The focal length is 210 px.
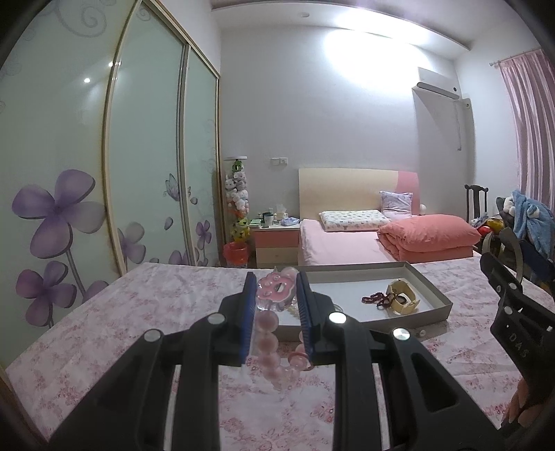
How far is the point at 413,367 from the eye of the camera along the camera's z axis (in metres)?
0.048

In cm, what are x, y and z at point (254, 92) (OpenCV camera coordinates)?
(-26.1, -155.0, 212.4)

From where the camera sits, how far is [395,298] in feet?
1.075

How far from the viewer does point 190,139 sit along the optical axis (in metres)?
1.590

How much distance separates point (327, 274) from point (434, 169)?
2.699 metres

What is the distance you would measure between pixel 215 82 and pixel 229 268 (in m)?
2.389

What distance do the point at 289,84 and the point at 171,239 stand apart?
81.59 inches

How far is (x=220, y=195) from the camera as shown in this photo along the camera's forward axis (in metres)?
2.339

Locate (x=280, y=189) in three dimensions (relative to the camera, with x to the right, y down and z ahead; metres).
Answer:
(0.040, -0.402, 2.349)

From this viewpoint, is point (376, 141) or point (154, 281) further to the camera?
point (376, 141)

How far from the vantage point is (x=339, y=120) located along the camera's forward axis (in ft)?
7.007

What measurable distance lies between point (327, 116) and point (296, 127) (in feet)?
1.283

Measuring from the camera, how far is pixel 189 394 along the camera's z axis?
42 millimetres

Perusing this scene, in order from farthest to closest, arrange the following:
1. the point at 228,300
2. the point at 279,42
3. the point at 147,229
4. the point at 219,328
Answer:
1. the point at 279,42
2. the point at 147,229
3. the point at 228,300
4. the point at 219,328

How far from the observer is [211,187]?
6.974 feet

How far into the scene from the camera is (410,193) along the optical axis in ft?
7.006

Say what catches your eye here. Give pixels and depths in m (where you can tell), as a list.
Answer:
- grey tray (430, 288): 0.337 m
- floral bedspread (103, 329)
- bed (347, 243): 1.594 m

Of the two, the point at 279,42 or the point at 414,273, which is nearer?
the point at 414,273
